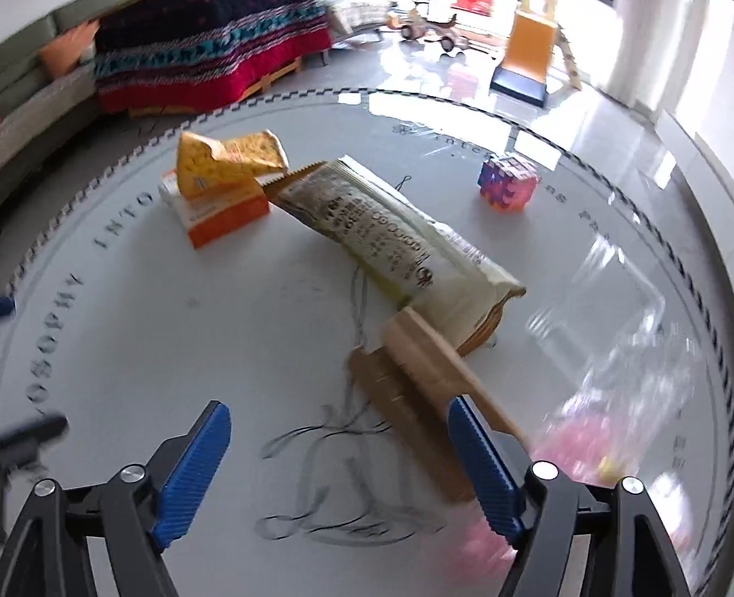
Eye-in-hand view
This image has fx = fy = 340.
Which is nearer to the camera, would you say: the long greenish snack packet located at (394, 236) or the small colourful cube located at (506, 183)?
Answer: The closer one is the long greenish snack packet.
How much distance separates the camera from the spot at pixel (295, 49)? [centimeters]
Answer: Around 132.7 cm.
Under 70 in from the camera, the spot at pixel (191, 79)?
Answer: yes
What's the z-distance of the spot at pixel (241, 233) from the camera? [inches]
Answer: Roughly 9.7 in.
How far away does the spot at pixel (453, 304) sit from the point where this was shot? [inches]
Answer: 7.1 in, roughly.
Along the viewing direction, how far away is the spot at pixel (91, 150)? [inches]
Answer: It's roughly 44.7 in from the lens.
